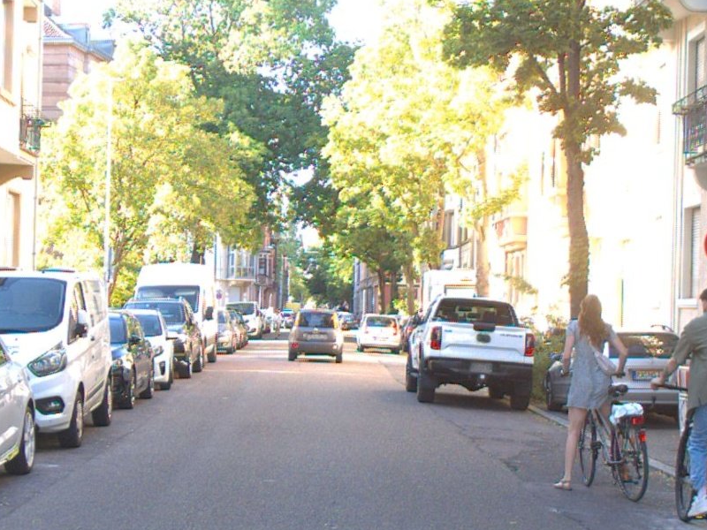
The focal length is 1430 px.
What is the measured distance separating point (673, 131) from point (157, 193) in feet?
79.0

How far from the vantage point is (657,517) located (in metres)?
11.7

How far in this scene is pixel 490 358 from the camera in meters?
24.3

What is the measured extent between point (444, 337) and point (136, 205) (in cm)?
3046

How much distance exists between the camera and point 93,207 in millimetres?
55717

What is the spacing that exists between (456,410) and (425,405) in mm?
991

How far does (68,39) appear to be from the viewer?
258ft

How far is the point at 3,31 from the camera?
91.6 feet

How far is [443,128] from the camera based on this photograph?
39560 millimetres

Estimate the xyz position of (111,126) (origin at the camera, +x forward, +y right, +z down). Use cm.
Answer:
(5324, -908, -495)

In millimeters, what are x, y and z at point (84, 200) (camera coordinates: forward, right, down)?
(55793, -10614, -2442)

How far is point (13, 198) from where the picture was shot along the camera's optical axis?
34.3 meters

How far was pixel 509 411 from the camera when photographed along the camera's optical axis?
23653mm

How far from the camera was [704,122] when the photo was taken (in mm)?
26814

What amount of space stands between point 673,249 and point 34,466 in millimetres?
20895

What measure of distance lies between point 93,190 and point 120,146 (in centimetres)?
333

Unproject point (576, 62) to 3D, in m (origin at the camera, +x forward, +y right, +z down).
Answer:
(28.05, 4.28, -3.72)
